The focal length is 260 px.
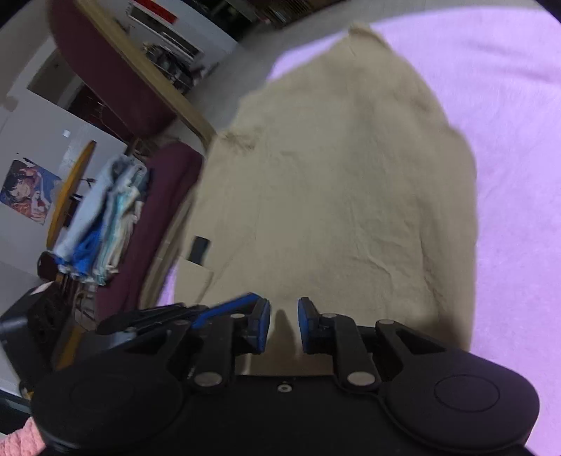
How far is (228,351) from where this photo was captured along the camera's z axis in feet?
0.224

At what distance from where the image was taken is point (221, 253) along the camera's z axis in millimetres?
256

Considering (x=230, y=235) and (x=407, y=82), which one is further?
(x=230, y=235)

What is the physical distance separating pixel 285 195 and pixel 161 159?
318mm

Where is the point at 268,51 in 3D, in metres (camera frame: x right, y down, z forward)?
(-0.137, -1.553, 1.690)

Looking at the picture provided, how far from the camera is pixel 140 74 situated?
286 millimetres

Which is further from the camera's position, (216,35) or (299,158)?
(216,35)

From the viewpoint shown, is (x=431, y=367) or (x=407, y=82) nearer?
(x=431, y=367)

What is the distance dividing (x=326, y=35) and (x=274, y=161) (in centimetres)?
150.6

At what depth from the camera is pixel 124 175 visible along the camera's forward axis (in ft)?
1.346

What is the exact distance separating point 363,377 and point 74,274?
0.519m

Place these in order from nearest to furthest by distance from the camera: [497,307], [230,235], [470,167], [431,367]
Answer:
1. [431,367]
2. [497,307]
3. [470,167]
4. [230,235]

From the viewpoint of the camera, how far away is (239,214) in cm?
26.0

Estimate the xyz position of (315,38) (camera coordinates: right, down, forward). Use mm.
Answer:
(191, -1272, 1246)

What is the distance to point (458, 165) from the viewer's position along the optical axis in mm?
135

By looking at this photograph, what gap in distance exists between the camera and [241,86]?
64.81 inches

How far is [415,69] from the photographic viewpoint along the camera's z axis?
7.21 inches

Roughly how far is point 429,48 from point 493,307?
0.248 metres

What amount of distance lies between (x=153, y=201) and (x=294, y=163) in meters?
0.258

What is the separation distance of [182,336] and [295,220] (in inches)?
5.87

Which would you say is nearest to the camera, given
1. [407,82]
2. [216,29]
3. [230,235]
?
[407,82]

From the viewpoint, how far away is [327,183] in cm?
20.1

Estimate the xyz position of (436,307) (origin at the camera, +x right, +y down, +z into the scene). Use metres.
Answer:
(0.080, 0.034, 0.119)
